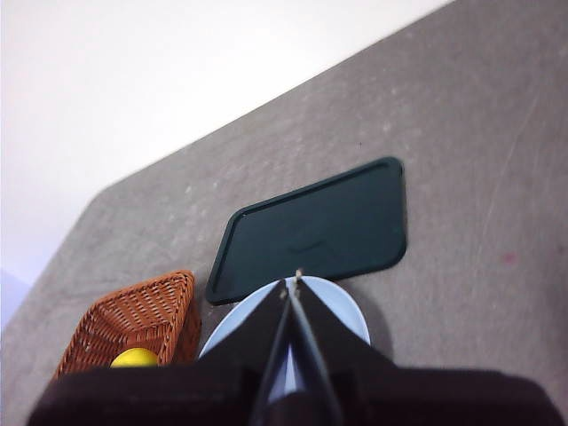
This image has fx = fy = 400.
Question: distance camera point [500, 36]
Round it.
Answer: 0.54 m

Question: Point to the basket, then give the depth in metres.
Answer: [134, 315], 0.55 m

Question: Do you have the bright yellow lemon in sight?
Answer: yes

